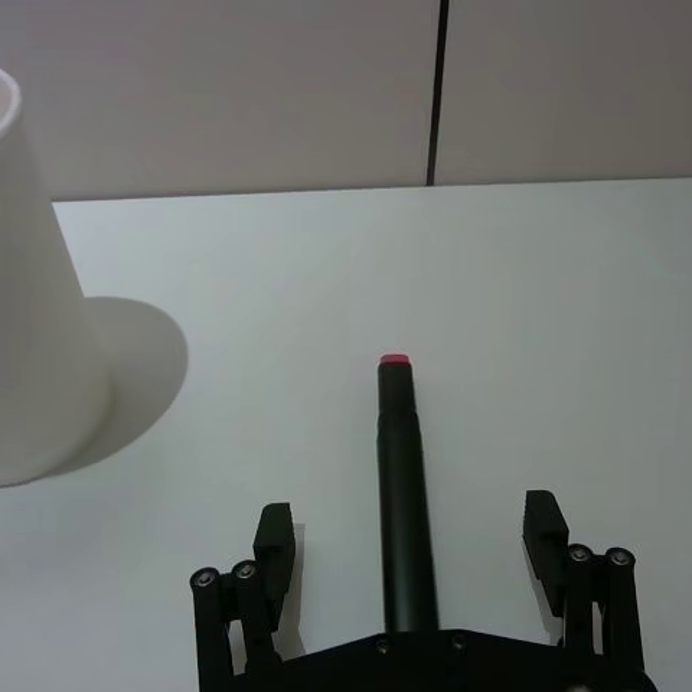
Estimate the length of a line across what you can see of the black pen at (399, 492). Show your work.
True size ≈ 1.4 cm
Opposite edges: (381, 494), (424, 491)
Size in the image = √((424 - 381)² + (494 - 491)²) = 43 px
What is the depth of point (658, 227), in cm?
30.3
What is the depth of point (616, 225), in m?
0.303
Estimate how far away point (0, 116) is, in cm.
16.1
